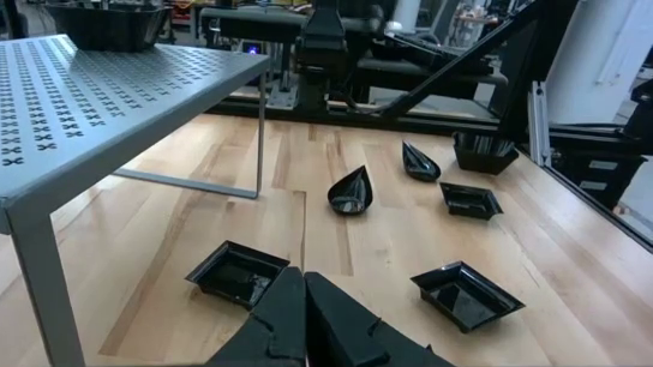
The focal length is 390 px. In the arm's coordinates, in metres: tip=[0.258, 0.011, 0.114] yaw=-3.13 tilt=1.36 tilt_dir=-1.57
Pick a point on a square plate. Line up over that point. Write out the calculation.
Square plate: at (234, 275)
Spot straight below the gripper: below the picture
Offset right in the picture: about -0.034 m
Offset up in the picture: about 0.167 m
Picture right, in the arm's axes = (cos(yaw), sin(yaw)) = (cos(-3.13), sin(-3.13)) = (-1.000, -0.012)
Picture up, in the arm's axes = (-sin(yaw), cos(yaw)) = (0.012, -1.000)
Move = offset right * picture right + offset up * picture up = -0.034 * (-1.000, -0.012) + 0.167 * (0.012, -1.000) = (0.036, -0.167) m
Target = tip + move = (0.258, 0.011) + (0.036, -0.167) = (0.294, -0.156) m
Length of the move = sqrt(0.036^2 + (-0.167)^2) = 0.171 m
Lined up already (within 0.02 m)? 0.171 >= 0.02, so no
